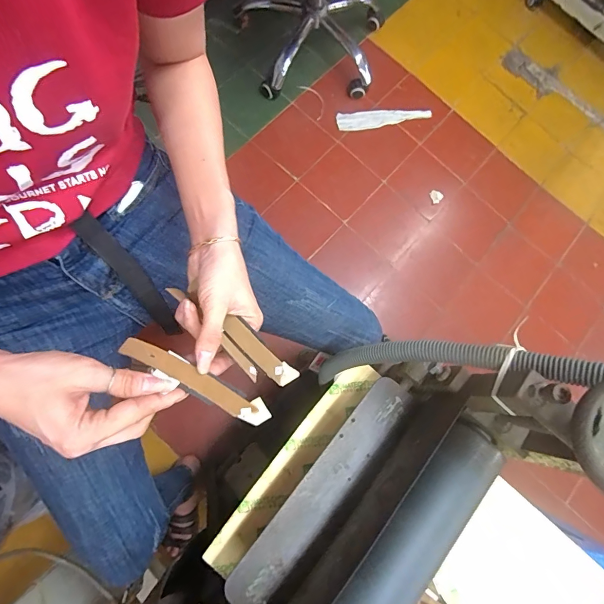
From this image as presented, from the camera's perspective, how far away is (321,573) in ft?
1.22

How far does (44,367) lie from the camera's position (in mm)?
260

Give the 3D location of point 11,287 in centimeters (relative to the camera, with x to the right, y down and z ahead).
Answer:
(-29.3, -1.5, 37.8)

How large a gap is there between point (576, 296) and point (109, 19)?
134.0 centimetres

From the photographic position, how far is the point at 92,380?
10.72 inches

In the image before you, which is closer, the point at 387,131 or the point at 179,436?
the point at 179,436

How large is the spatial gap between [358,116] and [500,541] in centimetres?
116.9

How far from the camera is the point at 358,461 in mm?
442

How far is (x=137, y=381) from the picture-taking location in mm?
295

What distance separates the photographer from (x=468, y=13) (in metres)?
1.32

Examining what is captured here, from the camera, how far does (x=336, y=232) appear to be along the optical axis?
1.12 metres

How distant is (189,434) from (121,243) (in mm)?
718

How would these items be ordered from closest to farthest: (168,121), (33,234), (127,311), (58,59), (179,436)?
(58,59) < (33,234) < (168,121) < (127,311) < (179,436)

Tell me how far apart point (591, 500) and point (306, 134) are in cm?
140.9

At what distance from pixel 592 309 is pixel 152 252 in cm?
125.6

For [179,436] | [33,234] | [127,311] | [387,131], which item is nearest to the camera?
[33,234]

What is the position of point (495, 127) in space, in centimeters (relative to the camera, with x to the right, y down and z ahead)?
(64.8, -58.5, 125.3)

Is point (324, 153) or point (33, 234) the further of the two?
point (324, 153)

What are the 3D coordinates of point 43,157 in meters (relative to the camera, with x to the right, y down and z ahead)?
(-0.180, -0.101, 0.261)

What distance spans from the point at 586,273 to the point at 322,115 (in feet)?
3.18

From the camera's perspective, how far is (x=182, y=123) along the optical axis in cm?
36.6

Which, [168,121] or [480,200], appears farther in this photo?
[480,200]

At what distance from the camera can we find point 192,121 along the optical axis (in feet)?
1.20
